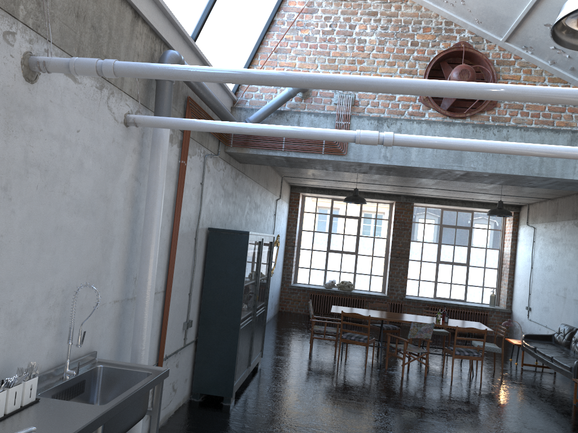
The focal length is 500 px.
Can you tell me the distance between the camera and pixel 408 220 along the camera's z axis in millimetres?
15130

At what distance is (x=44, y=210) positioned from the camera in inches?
124

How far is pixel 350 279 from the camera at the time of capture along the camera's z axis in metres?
16.0

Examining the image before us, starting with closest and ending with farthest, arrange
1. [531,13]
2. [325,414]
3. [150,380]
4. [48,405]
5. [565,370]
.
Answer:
1. [48,405]
2. [150,380]
3. [531,13]
4. [325,414]
5. [565,370]

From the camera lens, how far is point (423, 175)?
25.1ft

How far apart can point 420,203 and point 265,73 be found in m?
13.1

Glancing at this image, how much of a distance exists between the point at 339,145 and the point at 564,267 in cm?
734

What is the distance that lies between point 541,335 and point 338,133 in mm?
9002

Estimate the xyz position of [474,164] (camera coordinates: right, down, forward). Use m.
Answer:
(2.55, -0.72, 6.88)

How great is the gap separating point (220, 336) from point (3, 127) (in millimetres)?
4467

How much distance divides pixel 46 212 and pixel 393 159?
16.2ft

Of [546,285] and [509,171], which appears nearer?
[509,171]

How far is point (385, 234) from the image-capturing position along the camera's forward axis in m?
15.9

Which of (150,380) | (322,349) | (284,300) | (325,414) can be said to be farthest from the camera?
(284,300)

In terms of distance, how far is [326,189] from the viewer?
15373mm

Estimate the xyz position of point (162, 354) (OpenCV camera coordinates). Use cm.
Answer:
(-136, 149, 541)

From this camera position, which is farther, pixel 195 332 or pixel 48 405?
pixel 195 332

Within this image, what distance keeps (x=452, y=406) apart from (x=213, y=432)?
381cm

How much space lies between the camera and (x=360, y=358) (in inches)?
396

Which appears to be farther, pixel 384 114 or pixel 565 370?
pixel 565 370

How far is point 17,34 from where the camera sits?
108 inches

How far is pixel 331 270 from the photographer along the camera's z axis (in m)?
16.1

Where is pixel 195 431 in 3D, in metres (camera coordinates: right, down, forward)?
(-1.05, 2.41, 5.59)
